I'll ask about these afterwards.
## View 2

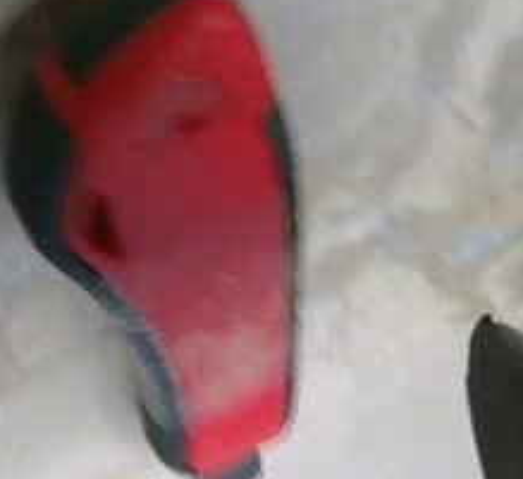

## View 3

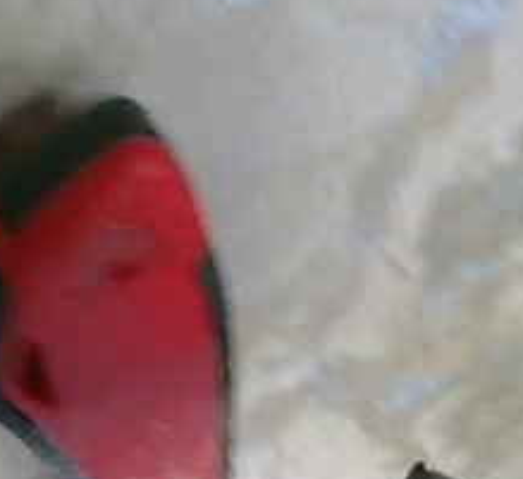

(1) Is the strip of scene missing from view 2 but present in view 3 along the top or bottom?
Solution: top
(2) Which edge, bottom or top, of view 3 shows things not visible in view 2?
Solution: top
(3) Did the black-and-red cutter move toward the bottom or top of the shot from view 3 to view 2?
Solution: top
